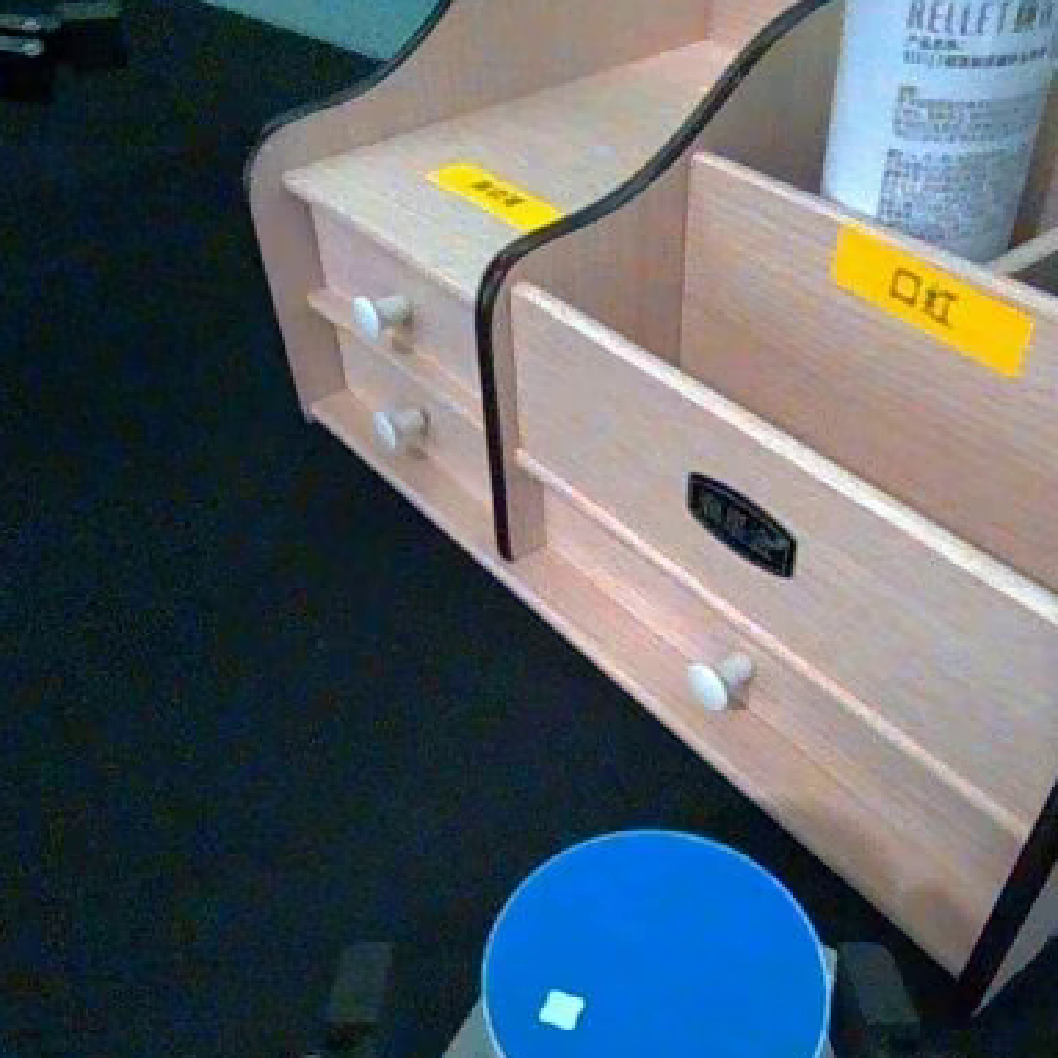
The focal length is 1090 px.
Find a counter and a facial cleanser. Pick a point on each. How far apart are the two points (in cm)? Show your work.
Counter: pixel (20, 661), depth ≈ 29.7 cm
Facial cleanser: pixel (954, 81), depth ≈ 21.3 cm
Gap in the image plane ≈ 25.5 cm
Depth gap = 29.7 − 21.3 = 8.4 cm
Total distance = √(gap in the image plane² + depth gap²) = √(25.5² + 8.4²) = 26.8 cm
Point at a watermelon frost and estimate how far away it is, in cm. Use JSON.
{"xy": [658, 979], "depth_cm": 16.3}
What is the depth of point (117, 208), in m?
0.493
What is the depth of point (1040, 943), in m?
0.219
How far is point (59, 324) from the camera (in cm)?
42.3
